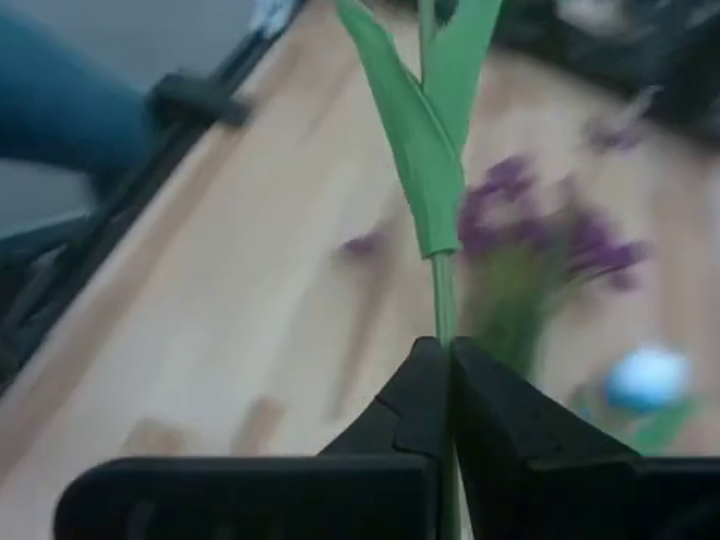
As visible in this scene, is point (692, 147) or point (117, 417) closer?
point (117, 417)

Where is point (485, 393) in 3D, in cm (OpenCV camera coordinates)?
(2.0, 2.0, 7.5)

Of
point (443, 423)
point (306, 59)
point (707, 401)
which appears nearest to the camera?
point (443, 423)

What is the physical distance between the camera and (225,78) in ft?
1.124

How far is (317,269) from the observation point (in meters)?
0.279

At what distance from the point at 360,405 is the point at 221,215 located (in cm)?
13.4

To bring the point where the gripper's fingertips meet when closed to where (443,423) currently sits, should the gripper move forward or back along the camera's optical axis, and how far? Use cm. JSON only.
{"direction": "back", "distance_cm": 4.1}

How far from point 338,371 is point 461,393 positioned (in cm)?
17.1

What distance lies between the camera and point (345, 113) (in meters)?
0.350

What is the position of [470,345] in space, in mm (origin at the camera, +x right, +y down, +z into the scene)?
(23, 16, 99)

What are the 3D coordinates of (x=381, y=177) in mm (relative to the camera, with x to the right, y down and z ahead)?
(15, -61, 325)

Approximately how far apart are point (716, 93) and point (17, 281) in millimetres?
533

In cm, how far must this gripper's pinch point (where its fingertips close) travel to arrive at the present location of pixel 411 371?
2.4

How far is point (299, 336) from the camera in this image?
25.6 centimetres

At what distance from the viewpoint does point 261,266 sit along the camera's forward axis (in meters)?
0.273

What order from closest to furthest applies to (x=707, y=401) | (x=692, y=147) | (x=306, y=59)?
1. (x=707, y=401)
2. (x=306, y=59)
3. (x=692, y=147)

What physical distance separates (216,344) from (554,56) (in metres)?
0.389

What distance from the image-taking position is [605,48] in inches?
17.13

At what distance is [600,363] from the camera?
0.282 meters

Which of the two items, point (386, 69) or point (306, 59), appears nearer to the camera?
point (386, 69)

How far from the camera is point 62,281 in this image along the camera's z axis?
248 millimetres

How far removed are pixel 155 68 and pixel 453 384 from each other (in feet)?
1.106

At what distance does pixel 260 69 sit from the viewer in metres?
0.356

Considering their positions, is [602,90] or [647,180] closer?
[647,180]

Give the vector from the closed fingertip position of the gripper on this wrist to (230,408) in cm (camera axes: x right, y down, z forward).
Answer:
(-7.9, 4.6, 12.3)

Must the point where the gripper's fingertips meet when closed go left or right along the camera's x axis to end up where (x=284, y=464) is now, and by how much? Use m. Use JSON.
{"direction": "left", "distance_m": 0.025}

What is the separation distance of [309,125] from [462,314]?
0.543ft
